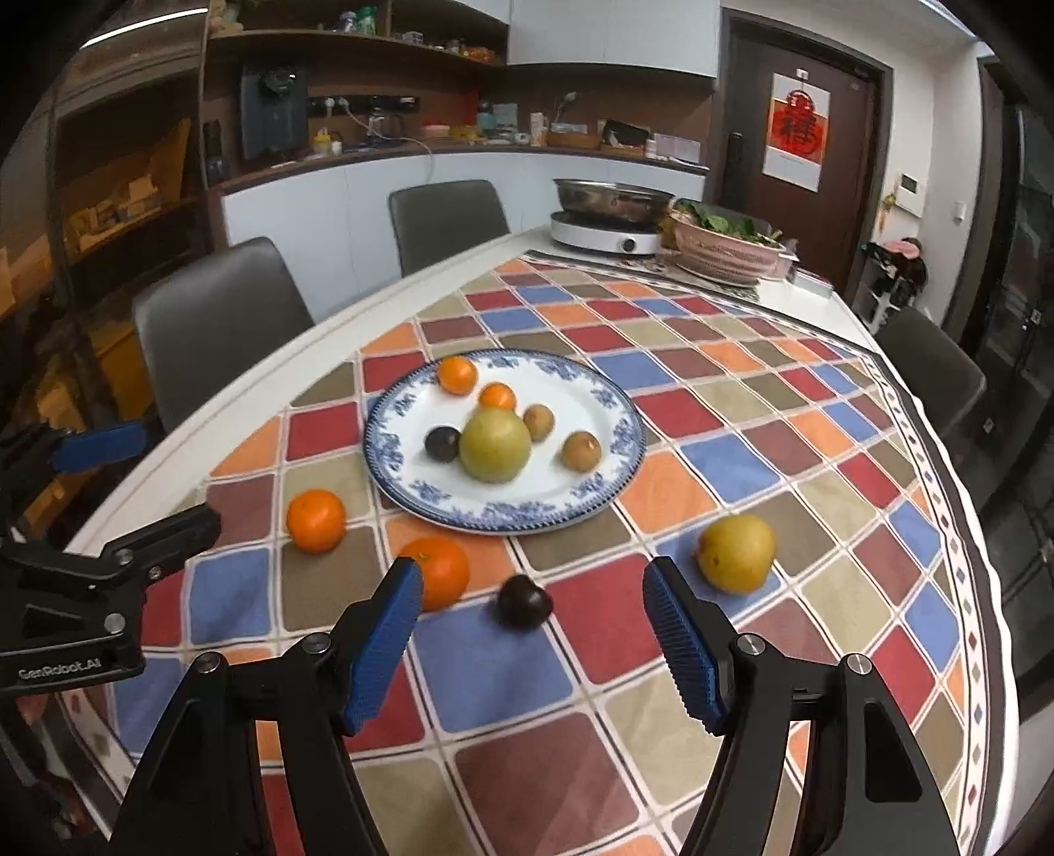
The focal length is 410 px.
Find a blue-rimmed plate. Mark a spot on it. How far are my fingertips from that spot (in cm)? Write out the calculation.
Where the fingertips would meet: pixel (536, 565), depth ≈ 12.9 cm
Blue-rimmed plate: pixel (547, 494), depth ≈ 26.8 cm
Forward = object depth − fingertip depth = 26.8 − 12.9 = 13.9 cm
Right of the fingertips ≈ 0.8 cm
Down from the fingertips ≈ -0.9 cm
Total distance = √(forward² + right² + down²) = √(13.9² + 0.8² + (-0.9)²) = 14.0 cm
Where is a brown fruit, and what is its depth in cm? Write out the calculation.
Pixel: (580, 453)
Opposite edges: (570, 468), (592, 435)
Apparent size = √((592 − 570)² + (468 − 435)²) = 40 px
True size ≈ 2.7 cm
Depth = focal length × true size / apparent size = 410 × 2.7 / 40 = 27.7 cm
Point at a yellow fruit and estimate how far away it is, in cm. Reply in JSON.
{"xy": [737, 545], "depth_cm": 19.9}
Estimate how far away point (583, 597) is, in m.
0.218
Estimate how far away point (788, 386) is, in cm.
41.0
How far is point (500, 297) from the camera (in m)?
0.545
